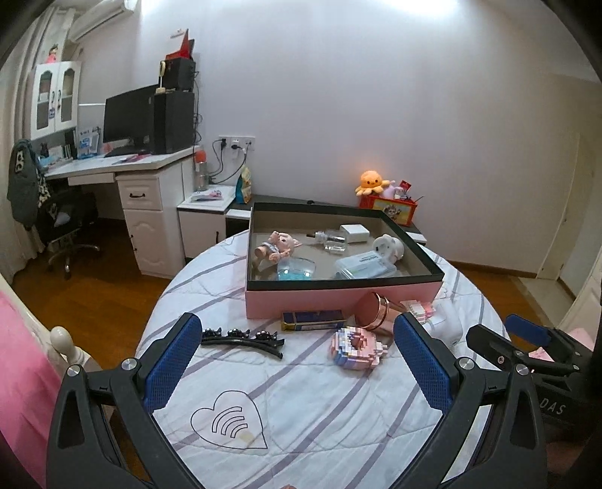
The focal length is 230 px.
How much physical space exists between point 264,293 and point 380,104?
1443 millimetres

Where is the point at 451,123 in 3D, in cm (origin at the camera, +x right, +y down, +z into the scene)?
(108.2, -86.3, 116.7)

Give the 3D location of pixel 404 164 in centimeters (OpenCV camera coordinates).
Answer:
(73.4, -56.0, 136.6)

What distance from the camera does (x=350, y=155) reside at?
4.507 ft

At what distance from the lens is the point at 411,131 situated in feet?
4.084

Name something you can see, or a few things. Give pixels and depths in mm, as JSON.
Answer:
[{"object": "small doll", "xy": [277, 246], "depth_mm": 353}, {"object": "white charger block", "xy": [354, 233], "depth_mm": 442}, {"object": "pink box", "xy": [301, 301], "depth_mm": 267}, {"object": "white desk", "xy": [113, 169], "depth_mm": 912}, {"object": "dark monitor", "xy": [128, 113], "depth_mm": 1070}, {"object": "black hair clip", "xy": [243, 339], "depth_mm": 233}]

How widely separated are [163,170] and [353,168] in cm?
113.5

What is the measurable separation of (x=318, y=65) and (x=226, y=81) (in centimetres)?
58.3

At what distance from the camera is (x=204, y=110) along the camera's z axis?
1.248 meters

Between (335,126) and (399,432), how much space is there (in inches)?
57.88

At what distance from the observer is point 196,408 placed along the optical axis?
0.161 m

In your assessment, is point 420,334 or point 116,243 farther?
point 116,243

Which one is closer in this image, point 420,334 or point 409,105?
point 420,334

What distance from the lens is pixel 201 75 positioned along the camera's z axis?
3.655 feet

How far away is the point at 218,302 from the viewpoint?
285 mm

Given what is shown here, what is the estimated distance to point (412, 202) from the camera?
1298 millimetres

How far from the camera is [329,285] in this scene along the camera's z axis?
0.860ft

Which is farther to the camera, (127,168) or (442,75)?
(442,75)
